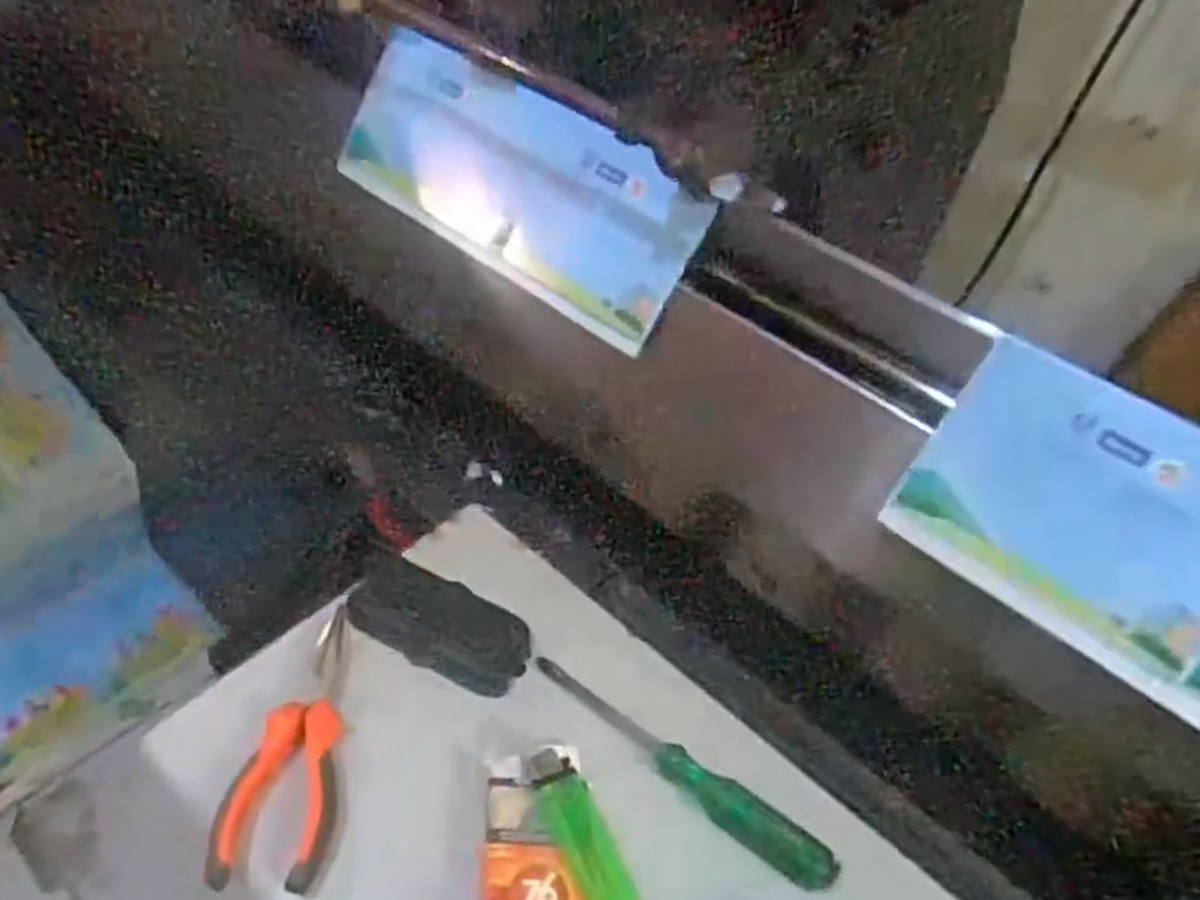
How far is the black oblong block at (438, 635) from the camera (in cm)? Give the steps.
Edge pixels: (362, 581), (524, 673)
Actual span parallel to the image plane: about 11.0 cm
Span in pixels = sqrt((524 - 362)^2 + (673 - 581)^2) = 186 px
Focal length: about 890 px
Distance from the camera = focal length * actual span / span in pixels = 890 * 11.0 / 186 = 52.6 cm
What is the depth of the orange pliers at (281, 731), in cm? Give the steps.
Edge pixels: (341, 602), (214, 889)
Actual span parallel to the image plane: about 16.4 cm
Span in pixels = sqrt((341 - 214)^2 + (889 - 602)^2) = 314 px
Distance from the camera = focal length * actual span / span in pixels = 890 * 16.4 / 314 = 46.5 cm
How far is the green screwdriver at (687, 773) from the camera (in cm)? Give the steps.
Edge pixels: (534, 660), (834, 882)
Actual span parallel to the image plane: about 19.8 cm
Span in pixels = sqrt((834 - 534)^2 + (882 - 660)^2) = 373 px
Distance from the camera = focal length * actual span / span in pixels = 890 * 19.8 / 373 = 47.2 cm
